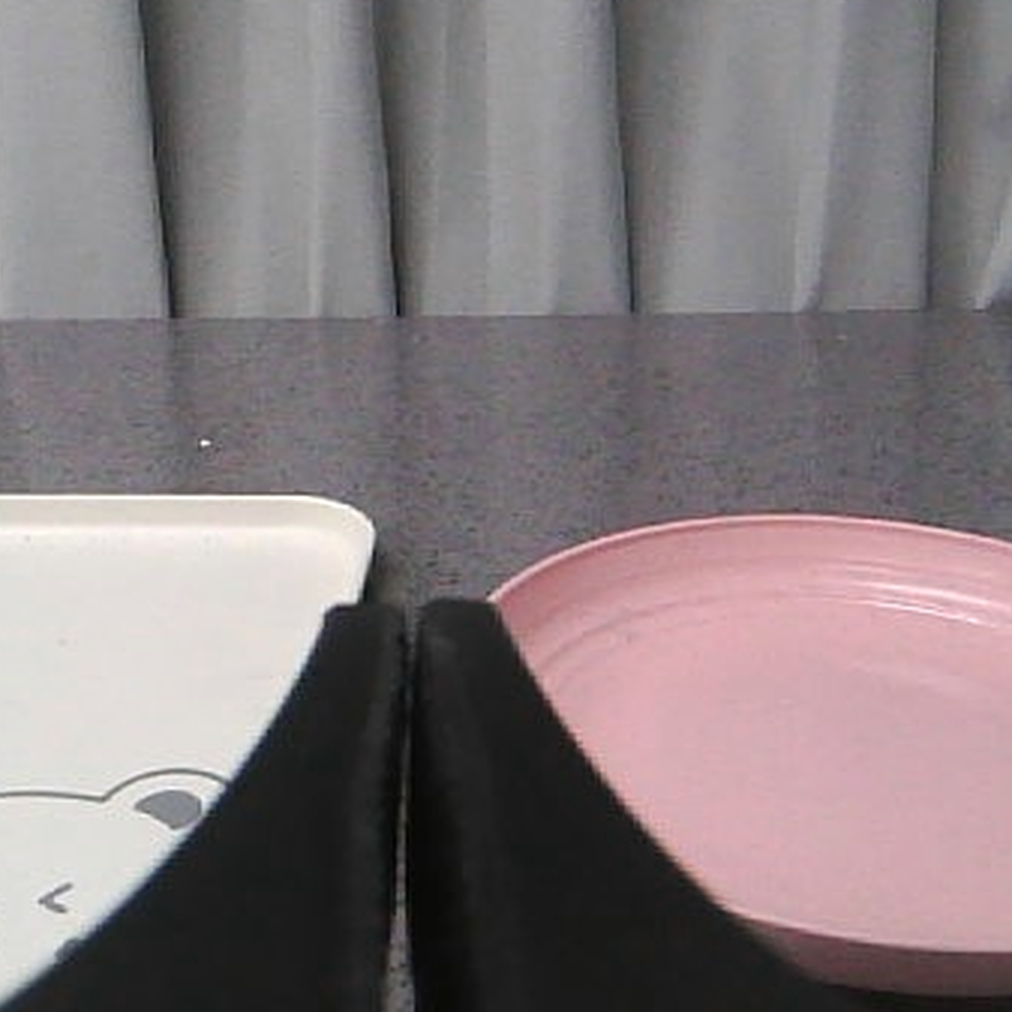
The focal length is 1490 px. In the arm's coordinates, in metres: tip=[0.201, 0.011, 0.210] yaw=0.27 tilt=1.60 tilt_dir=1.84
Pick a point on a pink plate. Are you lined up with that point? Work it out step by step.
Pink plate: pixel (950, 761)
Going straight down, the gripper lands: below the picture
Gap right in the picture ≈ 0.128 m
Gap up in the picture ≈ 0.203 m
Picture right, in the arm's axes = (cos(yaw), sin(yaw)) = (cos(0.27), sin(0.27)) = (0.964, 0.267)
Picture up, in the arm's axes = (-sin(yaw), cos(yaw)) = (-0.267, 0.964)
Move = gap right * picture right + gap up * picture up = 0.128 * (0.964, 0.267) + 0.203 * (-0.267, 0.964) = (0.069, 0.230) m
Target = tip + move = (0.201, 0.011) + (0.069, 0.230) = (0.270, 0.241) m
Length of the move = sqrt(0.069^2 + 0.230^2) = 0.240 m
Lined up (within 0.02 m)? 0.240 >= 0.02, so no
